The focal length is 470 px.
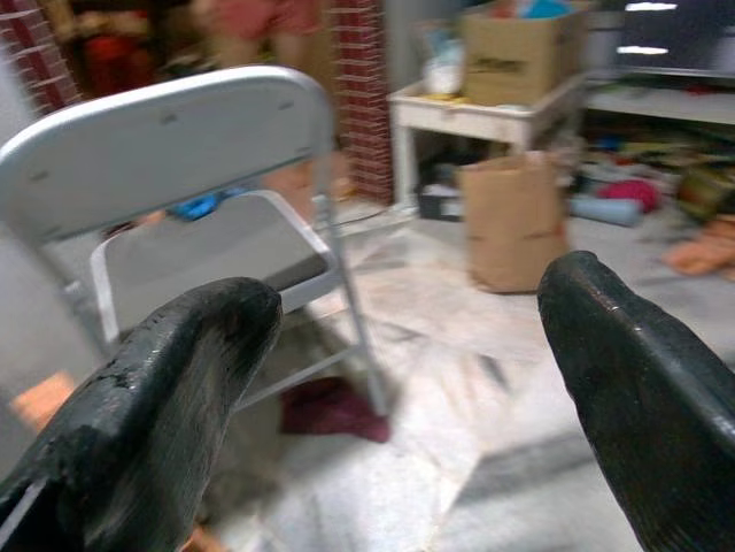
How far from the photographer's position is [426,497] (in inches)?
34.02

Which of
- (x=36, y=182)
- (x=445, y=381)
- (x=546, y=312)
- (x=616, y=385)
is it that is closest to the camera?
(x=616, y=385)

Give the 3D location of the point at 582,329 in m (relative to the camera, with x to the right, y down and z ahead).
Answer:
(0.039, 0.010, 0.083)

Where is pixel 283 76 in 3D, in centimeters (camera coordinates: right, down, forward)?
(-10.0, -23.8, 57.4)

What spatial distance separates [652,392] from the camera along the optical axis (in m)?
0.065

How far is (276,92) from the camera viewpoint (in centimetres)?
58.6

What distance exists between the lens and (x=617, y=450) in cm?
7.5

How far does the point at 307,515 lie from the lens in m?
0.864

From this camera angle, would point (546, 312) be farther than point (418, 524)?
No

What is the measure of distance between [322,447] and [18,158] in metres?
0.733

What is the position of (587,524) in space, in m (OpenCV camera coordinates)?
(0.381, 0.432, 0.798)

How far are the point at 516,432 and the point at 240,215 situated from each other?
0.718 metres

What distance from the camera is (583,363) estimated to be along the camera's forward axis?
8.3 cm

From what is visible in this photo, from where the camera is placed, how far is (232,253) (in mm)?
874

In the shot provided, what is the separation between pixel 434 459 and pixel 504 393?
0.725 feet

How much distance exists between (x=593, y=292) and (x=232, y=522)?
959 millimetres

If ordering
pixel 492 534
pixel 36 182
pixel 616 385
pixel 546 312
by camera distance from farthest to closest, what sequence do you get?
pixel 492 534
pixel 36 182
pixel 546 312
pixel 616 385

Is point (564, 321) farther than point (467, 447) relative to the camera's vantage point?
No

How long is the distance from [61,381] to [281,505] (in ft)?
1.675

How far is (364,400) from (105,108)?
0.758 meters

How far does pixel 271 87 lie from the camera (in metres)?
0.575

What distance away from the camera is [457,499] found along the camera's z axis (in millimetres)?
854

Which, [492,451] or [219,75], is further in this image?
[492,451]
